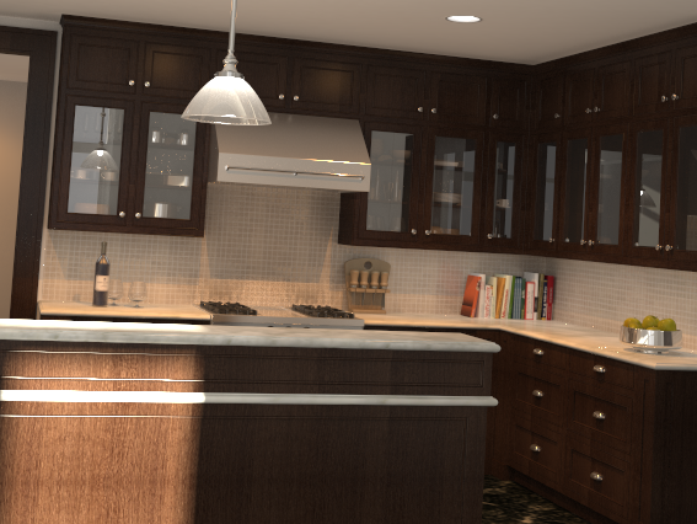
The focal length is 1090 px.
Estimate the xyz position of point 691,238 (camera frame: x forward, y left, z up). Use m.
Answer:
(5.47, -1.71, 0.12)

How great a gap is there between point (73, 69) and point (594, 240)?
320cm

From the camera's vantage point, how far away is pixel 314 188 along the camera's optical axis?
6.96 metres

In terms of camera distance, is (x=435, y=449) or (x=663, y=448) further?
(x=663, y=448)

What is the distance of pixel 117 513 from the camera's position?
3.46m

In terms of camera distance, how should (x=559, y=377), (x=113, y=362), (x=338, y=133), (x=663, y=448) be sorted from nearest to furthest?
1. (x=113, y=362)
2. (x=663, y=448)
3. (x=559, y=377)
4. (x=338, y=133)

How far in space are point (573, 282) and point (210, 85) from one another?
4043 millimetres

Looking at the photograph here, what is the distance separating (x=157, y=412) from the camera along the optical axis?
3.48 meters

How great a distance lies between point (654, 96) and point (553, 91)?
3.75 feet

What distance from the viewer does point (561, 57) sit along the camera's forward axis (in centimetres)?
673

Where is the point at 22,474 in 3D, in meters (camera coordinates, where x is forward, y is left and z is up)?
(3.37, 0.99, -0.64)

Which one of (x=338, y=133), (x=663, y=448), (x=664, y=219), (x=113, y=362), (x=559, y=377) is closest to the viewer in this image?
(x=113, y=362)

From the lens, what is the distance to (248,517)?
359 cm

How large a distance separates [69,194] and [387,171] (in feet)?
6.46

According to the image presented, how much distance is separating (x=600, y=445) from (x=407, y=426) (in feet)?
7.32

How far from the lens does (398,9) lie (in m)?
5.50

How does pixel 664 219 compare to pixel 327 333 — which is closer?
pixel 327 333

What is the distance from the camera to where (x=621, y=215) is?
19.9 feet

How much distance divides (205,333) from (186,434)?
322mm

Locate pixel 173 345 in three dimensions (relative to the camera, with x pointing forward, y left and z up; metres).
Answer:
(3.48, 0.55, -0.26)

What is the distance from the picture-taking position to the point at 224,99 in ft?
12.0

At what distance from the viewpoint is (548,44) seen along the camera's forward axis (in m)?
6.31
